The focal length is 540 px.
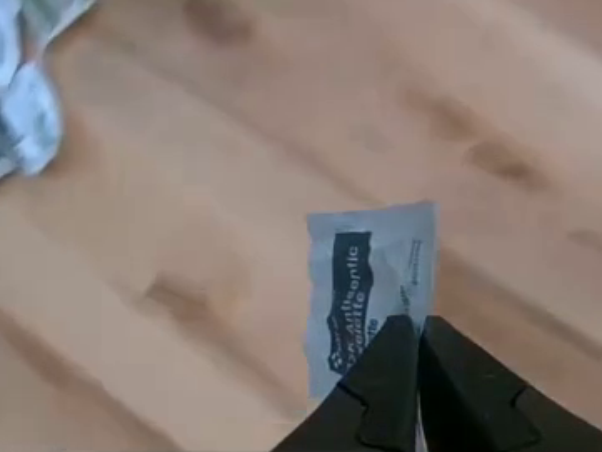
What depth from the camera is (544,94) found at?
0.19 meters

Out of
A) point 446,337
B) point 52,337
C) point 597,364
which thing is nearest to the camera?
point 446,337

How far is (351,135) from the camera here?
0.694 ft

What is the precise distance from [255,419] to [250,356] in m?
0.03

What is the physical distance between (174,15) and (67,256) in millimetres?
110

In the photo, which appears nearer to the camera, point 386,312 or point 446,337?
point 446,337

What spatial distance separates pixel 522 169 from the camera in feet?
0.64

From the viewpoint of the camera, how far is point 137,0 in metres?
0.24

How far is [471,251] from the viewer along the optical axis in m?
0.20

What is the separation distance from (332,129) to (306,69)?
0.087ft

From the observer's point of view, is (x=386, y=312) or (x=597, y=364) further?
(x=597, y=364)

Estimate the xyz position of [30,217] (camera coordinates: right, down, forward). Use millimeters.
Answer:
(-114, -3, 246)

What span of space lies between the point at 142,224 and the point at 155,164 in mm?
25

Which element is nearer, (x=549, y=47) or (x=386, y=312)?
(x=386, y=312)

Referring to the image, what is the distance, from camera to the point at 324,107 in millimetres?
215

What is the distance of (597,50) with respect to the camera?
0.618ft

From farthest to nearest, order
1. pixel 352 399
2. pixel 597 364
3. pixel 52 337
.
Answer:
1. pixel 52 337
2. pixel 597 364
3. pixel 352 399

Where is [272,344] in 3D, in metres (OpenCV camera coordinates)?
(-0.011, 0.047, 0.217)

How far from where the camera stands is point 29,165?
0.784 ft

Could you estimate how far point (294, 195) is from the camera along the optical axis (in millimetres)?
217

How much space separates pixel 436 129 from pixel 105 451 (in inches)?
7.48

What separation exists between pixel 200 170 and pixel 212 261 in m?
0.04

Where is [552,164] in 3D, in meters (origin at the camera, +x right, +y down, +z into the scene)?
(0.094, -0.023, 0.192)
